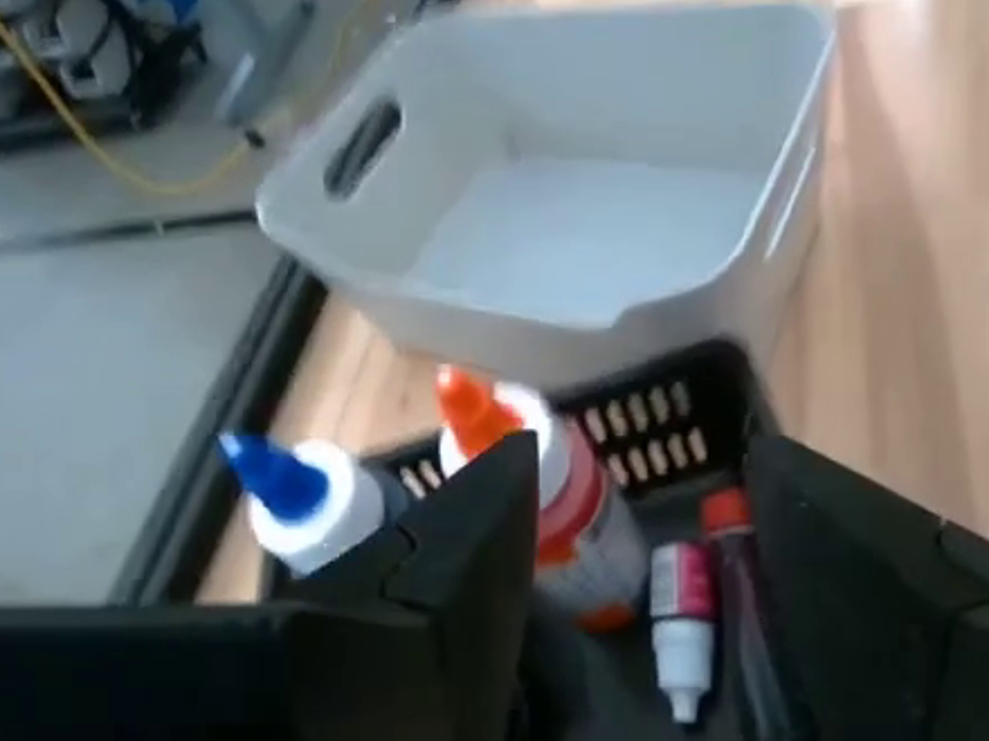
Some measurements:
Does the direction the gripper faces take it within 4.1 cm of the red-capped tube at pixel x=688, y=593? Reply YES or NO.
NO

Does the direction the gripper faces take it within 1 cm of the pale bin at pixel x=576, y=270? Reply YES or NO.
NO

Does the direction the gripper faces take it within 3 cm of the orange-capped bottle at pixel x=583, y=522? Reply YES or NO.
NO

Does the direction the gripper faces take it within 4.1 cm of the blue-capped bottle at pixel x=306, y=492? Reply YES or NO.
NO

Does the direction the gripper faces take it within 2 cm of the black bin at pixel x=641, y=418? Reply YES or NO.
NO

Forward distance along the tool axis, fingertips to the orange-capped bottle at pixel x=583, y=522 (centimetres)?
5.3

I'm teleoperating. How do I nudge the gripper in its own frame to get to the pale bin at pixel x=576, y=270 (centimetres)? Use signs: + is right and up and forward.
(-1.3, -2.4, 21.6)

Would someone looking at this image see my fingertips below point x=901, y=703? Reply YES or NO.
NO

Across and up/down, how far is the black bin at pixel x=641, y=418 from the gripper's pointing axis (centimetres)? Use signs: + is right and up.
(0.8, -4.4)

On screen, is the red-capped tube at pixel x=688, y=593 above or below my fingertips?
below

